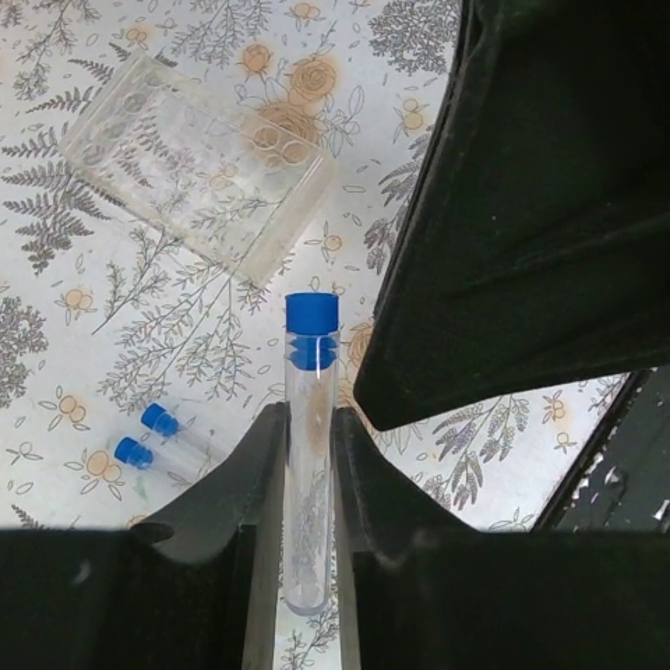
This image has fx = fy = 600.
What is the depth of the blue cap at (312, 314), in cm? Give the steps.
Physical span ≈ 1.1 cm
Edge pixels: (286, 314), (337, 314)
Span in the image = 337 - 286 = 51 px
Distance from the camera = focal length × physical span / span in the image = 600 × 1.1 / 51 = 12.9 cm
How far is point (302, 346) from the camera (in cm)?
13.7
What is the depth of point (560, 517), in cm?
29.0
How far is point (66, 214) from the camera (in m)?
0.353
